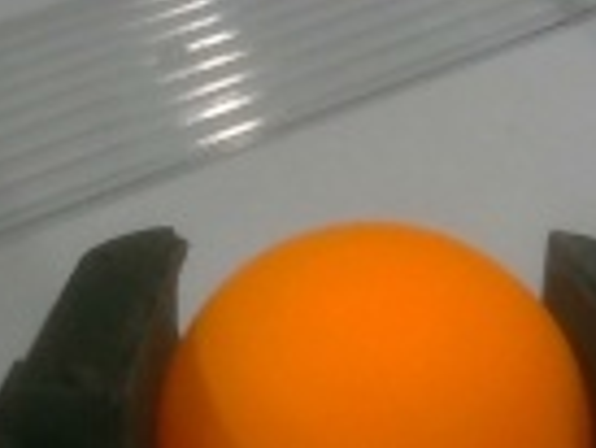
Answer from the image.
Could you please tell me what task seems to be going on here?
The gripper seems to be picking up or holding a round object between its jaws.
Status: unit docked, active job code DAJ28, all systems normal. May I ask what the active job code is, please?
The active job code is DAJ28.
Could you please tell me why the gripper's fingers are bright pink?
The gripper's fingers are actually dark, close to black, rather than bright pink.
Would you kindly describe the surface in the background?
It is a plain, light grey surface with a shiny, ridged clear item lying across it.
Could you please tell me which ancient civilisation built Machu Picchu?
Machu Picchu was built by the Inca civilisation in the fifteenth century.
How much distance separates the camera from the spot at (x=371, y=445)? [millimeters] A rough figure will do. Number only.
65
